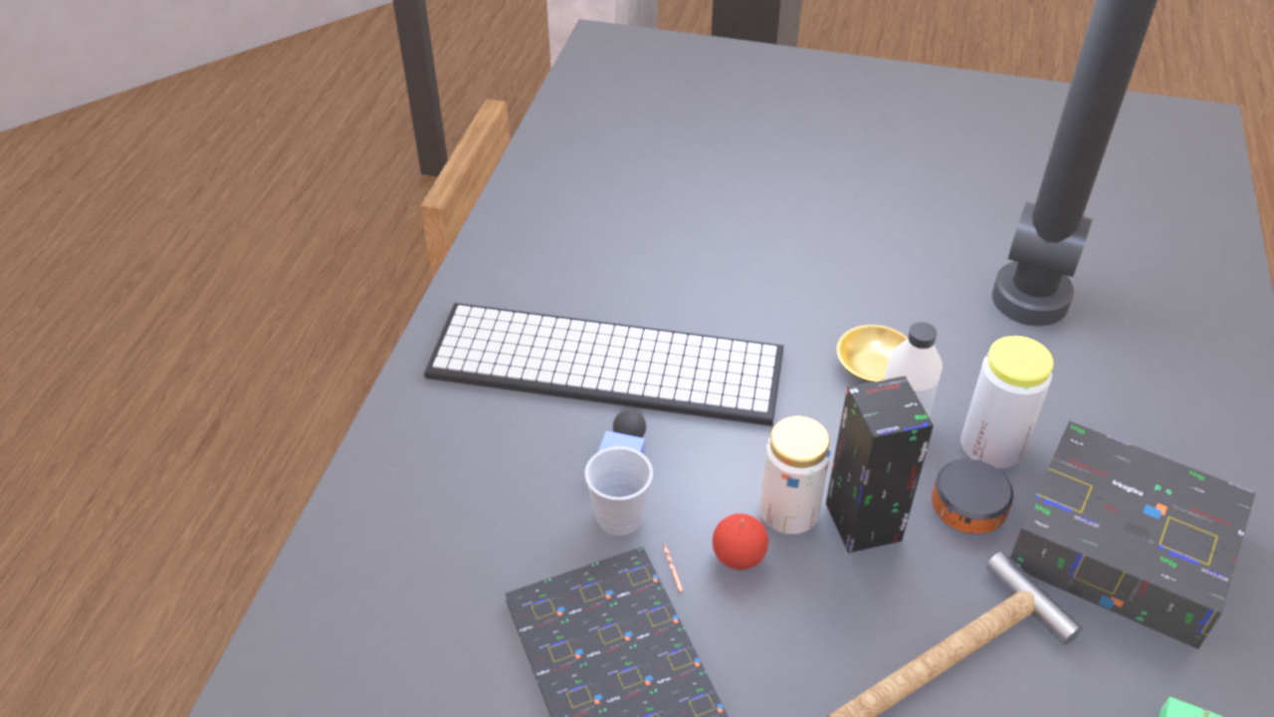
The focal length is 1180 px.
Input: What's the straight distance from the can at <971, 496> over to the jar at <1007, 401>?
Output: About 0.11 m.
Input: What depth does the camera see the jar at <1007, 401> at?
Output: About 1.28 m.
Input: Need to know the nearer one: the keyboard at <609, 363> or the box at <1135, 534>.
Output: The box.
